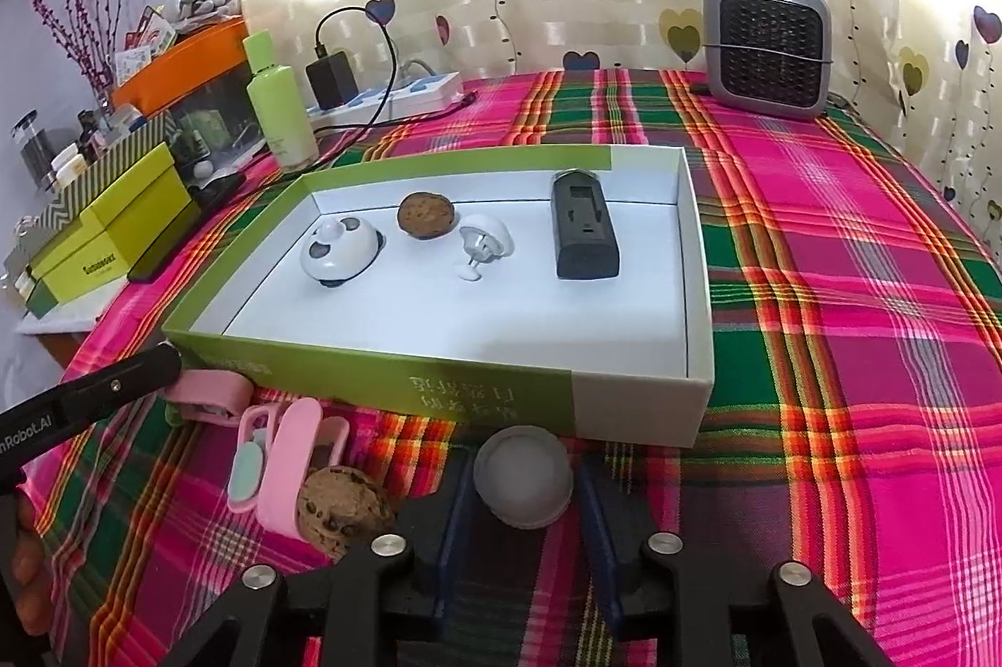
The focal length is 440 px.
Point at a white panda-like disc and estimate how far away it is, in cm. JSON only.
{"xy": [337, 254], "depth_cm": 20.6}
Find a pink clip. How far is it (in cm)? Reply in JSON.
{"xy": [206, 398], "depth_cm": 15.0}
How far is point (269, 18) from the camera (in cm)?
40.3
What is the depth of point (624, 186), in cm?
21.2
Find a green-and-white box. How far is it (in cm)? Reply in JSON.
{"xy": [496, 398], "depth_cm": 12.8}
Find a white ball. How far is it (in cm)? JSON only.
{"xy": [522, 476], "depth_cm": 11.6}
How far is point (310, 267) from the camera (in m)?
0.206
